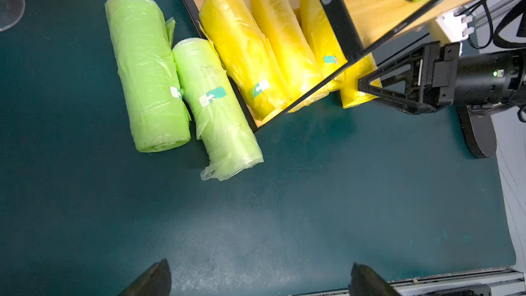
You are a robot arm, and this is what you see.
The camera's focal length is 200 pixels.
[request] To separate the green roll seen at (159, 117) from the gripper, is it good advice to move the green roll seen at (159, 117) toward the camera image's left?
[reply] yes
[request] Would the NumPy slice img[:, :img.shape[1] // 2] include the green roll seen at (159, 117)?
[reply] yes
